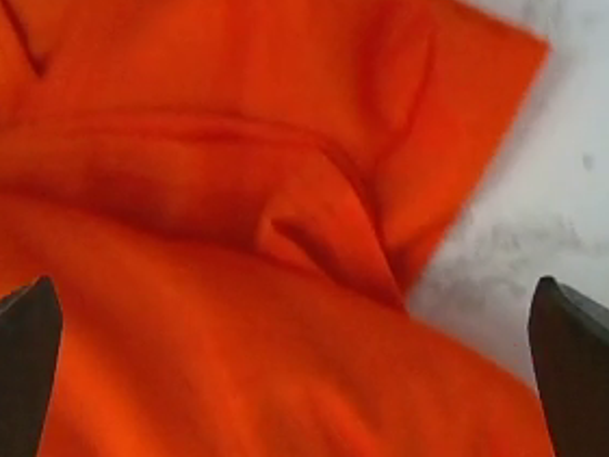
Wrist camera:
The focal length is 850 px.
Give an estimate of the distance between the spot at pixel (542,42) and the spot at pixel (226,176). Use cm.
10.5
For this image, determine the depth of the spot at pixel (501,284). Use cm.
27.4
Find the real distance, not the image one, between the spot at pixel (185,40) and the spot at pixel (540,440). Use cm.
16.9
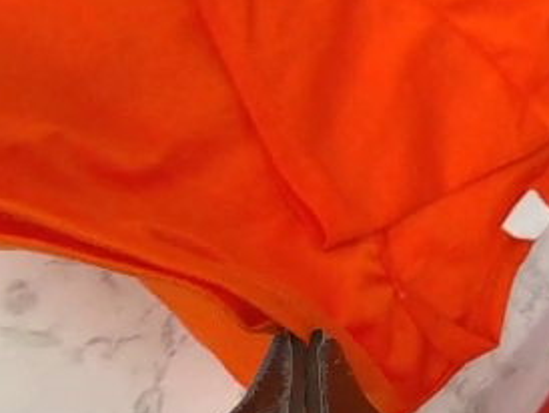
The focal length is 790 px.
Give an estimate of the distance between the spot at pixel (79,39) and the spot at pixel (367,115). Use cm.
12.7
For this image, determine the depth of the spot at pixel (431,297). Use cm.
35.3
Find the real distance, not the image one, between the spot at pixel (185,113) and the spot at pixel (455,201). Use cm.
13.2
